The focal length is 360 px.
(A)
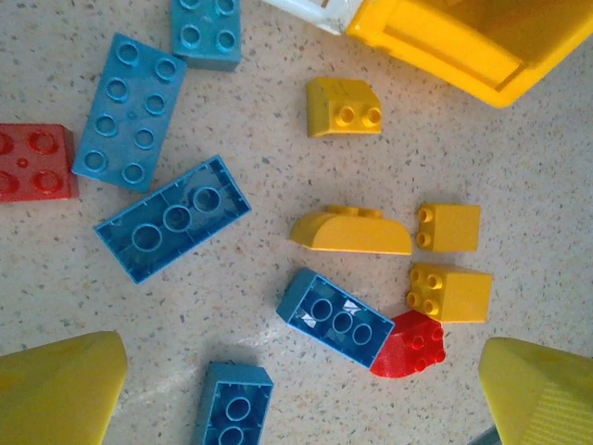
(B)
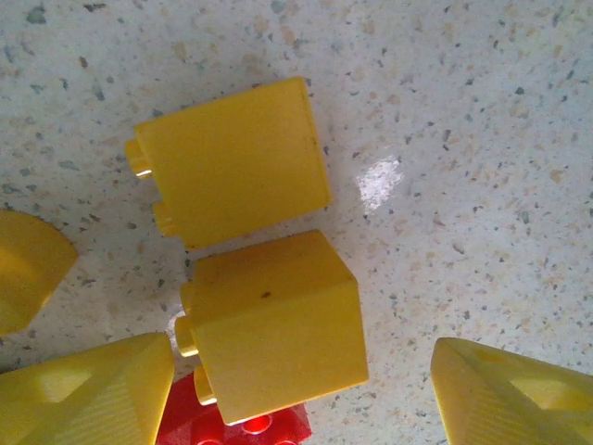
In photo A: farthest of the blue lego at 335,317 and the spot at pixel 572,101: spot at pixel 572,101
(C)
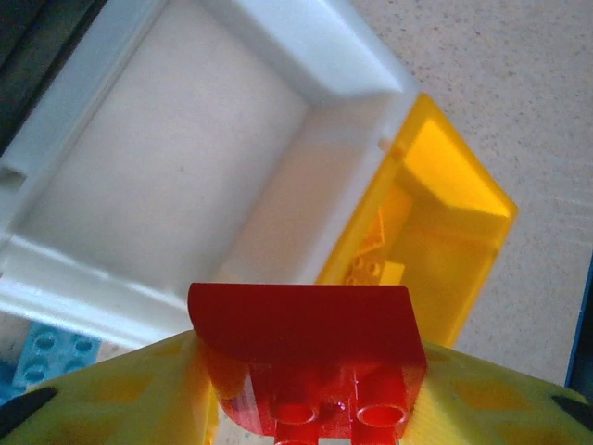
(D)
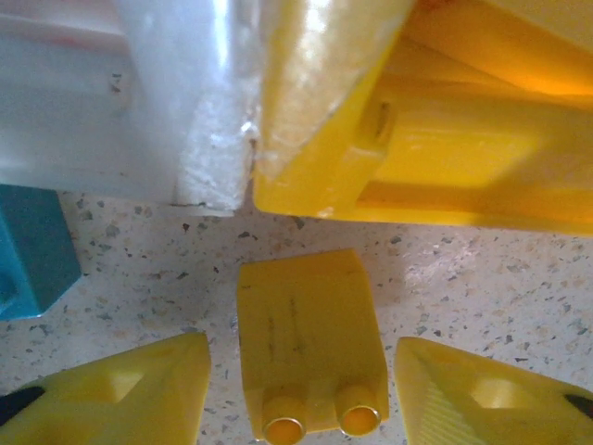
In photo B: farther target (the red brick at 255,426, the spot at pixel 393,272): spot at pixel 393,272
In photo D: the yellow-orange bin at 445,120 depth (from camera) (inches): 1.8
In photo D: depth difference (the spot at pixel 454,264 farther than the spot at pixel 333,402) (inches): 1.0
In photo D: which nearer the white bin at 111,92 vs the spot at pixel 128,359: white bin at 111,92
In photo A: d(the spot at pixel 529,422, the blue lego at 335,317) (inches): 5.2
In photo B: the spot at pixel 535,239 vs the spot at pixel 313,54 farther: spot at pixel 535,239
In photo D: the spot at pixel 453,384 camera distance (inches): 2.6
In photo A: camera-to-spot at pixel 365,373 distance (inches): 9.5
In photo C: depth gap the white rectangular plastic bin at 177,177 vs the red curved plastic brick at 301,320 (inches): 5.1
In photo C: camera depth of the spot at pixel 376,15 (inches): 9.7
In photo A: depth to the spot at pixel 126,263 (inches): 6.3
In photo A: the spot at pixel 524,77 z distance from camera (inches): 8.2
